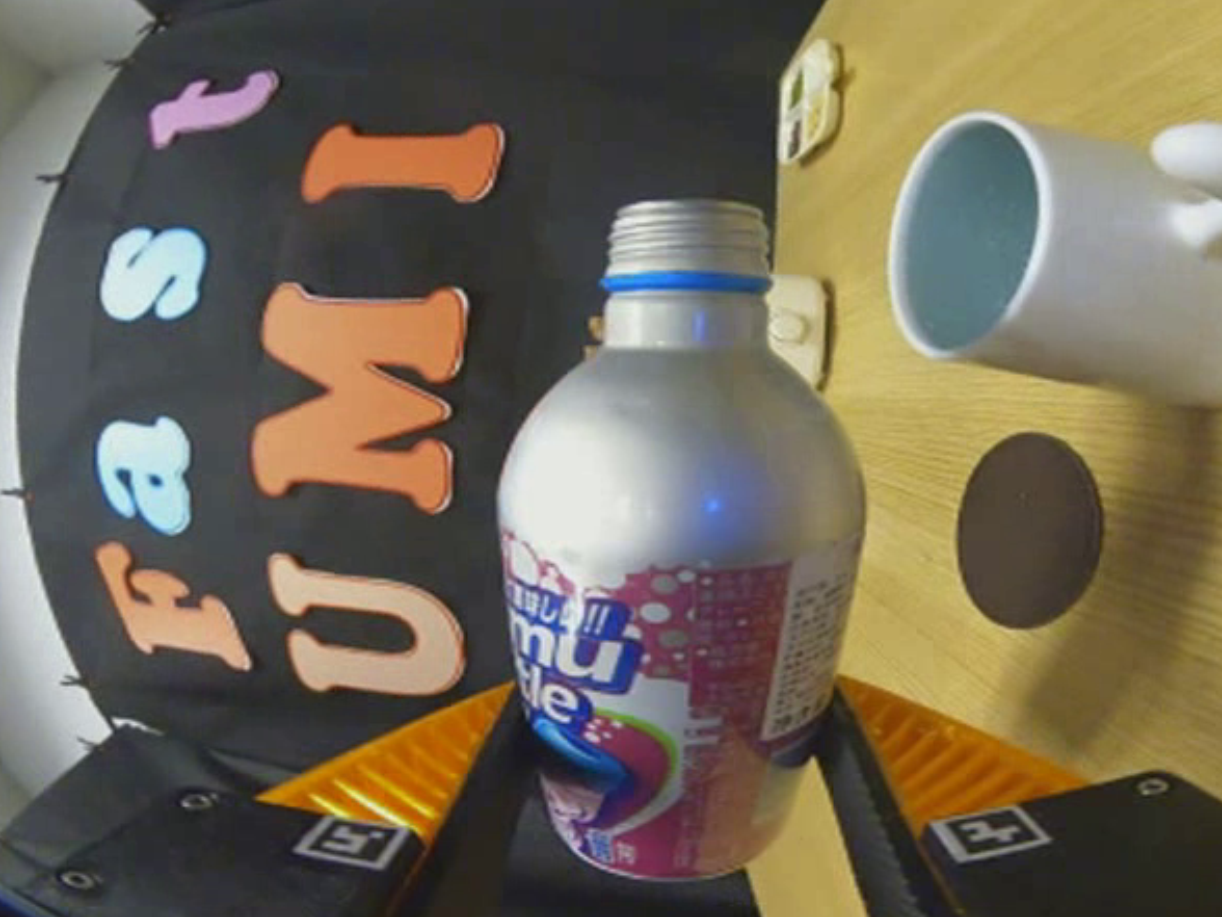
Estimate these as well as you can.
Find the true width of the bottle at (684,489). I need it in inches. Number only.
2
What's nearer the camera in this picture, the dark brown round coaster at (1025,510) or the bottle at (684,489)?
bottle
